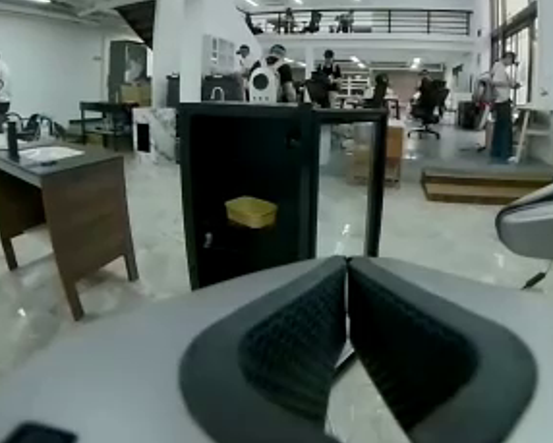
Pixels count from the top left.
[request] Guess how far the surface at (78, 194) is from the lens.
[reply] 130 centimeters.
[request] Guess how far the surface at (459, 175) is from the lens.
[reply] 286 centimeters.
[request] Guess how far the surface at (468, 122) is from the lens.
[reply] 416 centimeters.
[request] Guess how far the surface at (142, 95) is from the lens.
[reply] 447 centimeters.
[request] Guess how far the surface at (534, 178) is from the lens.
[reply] 246 centimeters.
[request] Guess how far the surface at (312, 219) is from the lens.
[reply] 78 centimeters.
